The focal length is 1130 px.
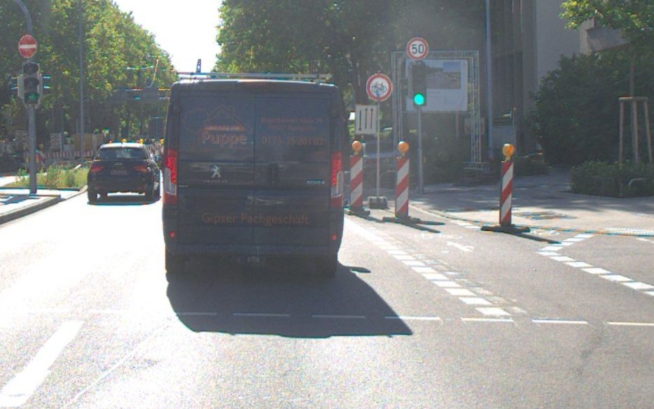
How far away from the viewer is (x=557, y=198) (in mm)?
27192

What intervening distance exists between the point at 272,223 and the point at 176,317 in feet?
7.73

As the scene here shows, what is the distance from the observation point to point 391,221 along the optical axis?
22085 mm

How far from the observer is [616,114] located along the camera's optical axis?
127 feet

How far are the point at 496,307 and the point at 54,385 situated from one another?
5173 mm

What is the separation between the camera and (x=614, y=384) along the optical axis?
769cm

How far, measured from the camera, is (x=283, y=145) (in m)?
12.1

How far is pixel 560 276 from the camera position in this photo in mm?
13871

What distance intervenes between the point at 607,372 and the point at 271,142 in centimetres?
504

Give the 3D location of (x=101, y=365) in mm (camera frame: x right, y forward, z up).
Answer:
(-1559, 7808, -1067)

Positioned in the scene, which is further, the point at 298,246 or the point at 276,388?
the point at 298,246

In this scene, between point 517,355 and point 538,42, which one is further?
point 538,42

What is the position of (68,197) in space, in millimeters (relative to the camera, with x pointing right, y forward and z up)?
(-6898, 29832, 185)

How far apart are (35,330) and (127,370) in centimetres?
167

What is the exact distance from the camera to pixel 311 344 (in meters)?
8.91

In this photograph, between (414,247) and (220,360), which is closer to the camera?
(220,360)

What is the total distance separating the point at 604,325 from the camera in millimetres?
10211

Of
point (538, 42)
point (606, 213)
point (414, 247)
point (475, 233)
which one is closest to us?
point (414, 247)

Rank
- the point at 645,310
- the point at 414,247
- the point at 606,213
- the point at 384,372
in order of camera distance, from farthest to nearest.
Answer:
the point at 606,213, the point at 414,247, the point at 645,310, the point at 384,372

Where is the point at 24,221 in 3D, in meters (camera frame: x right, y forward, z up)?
(-5.84, 21.57, -0.33)

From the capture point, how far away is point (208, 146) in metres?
12.0

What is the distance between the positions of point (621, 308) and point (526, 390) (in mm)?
4242

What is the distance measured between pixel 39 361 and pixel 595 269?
336 inches
